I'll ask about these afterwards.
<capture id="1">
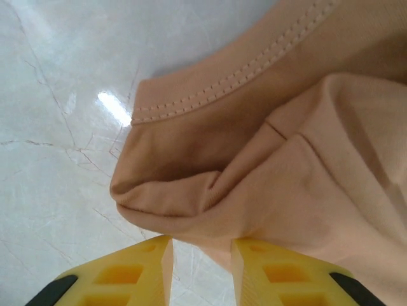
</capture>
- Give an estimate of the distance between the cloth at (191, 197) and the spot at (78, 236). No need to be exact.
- 0.08 m.
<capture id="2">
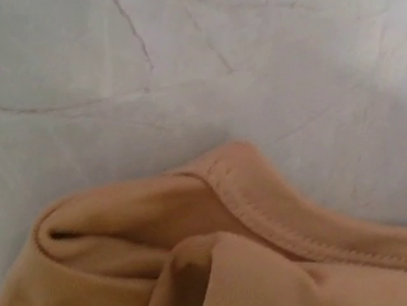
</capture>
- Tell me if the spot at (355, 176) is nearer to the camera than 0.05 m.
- No.
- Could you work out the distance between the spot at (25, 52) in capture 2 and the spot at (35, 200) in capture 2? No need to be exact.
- 0.03 m.
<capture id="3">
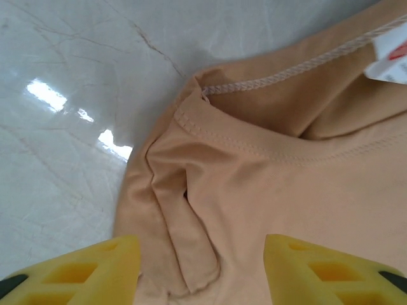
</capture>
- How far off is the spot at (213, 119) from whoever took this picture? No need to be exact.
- 0.11 m.
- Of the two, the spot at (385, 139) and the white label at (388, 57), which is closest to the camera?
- The white label at (388, 57).
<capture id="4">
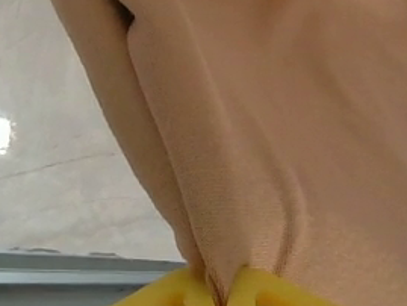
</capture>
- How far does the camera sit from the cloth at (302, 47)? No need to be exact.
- 0.19 m.
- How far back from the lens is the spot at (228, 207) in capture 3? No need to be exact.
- 0.14 m.
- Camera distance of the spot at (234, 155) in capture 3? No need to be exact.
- 0.12 m.
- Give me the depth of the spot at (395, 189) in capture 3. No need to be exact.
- 0.15 m.
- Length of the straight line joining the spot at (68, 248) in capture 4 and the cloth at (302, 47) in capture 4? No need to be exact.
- 0.15 m.
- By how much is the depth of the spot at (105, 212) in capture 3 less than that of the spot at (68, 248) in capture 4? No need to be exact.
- 0.15 m.
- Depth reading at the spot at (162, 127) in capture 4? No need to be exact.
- 0.10 m.
